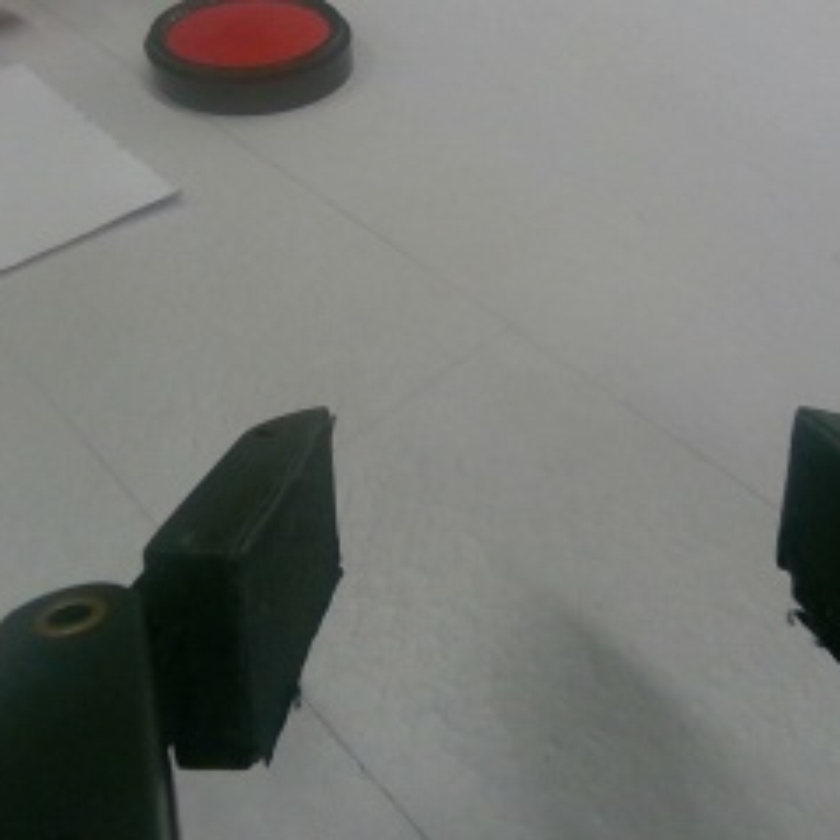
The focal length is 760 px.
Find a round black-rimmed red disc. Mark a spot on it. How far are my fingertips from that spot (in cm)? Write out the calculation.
Where the fingertips would meet: pixel (552, 463), depth ≈ 11.2 cm
Round black-rimmed red disc: pixel (250, 57), depth ≈ 24.7 cm
Forward = object depth - fingertip depth = 24.7 - 11.2 = 13.5 cm
Right of the fingertips ≈ -8.8 cm
Down from the fingertips ≈ -12.4 cm
Distance = √(forward² + right² + down²) = √(13.5² + (-8.8)² + (-12.4)²) = 20.3 cm
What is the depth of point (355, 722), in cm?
12.6
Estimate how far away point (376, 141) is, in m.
0.240
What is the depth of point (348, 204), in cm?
21.8
